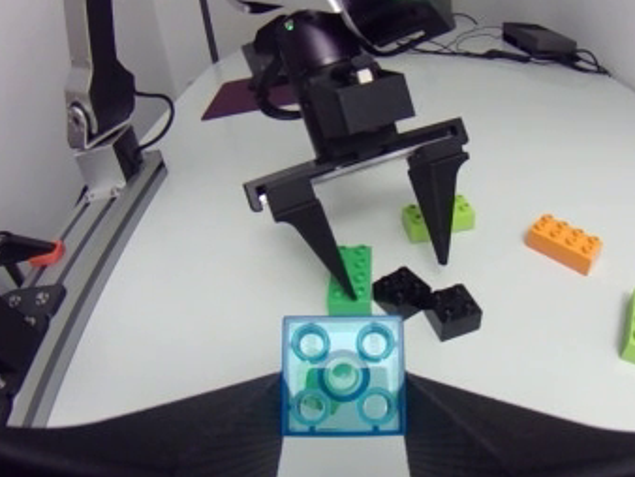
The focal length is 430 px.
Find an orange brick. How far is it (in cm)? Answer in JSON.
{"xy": [557, 239], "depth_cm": 33.5}
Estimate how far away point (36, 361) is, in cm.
26.1
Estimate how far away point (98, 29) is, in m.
0.348
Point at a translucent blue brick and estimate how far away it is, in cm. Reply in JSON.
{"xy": [342, 350], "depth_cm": 10.8}
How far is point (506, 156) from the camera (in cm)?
49.1
